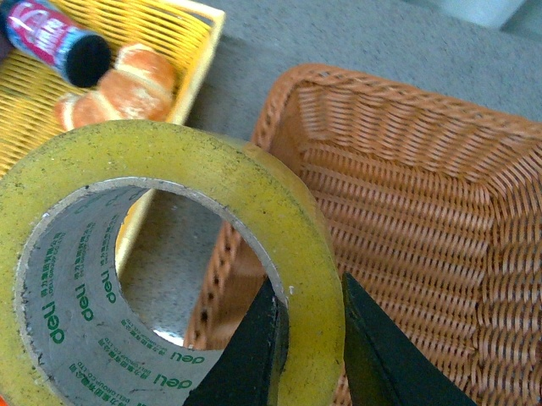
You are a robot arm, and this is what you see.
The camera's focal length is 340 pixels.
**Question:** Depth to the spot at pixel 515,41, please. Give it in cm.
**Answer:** Around 34 centimetres.

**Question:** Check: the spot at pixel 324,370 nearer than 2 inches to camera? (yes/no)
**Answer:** No.

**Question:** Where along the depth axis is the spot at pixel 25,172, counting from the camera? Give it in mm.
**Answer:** About 83 millimetres.

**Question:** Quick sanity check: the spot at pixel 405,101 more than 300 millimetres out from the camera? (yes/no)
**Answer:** No.

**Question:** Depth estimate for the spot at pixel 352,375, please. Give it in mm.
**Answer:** 69 millimetres or so.

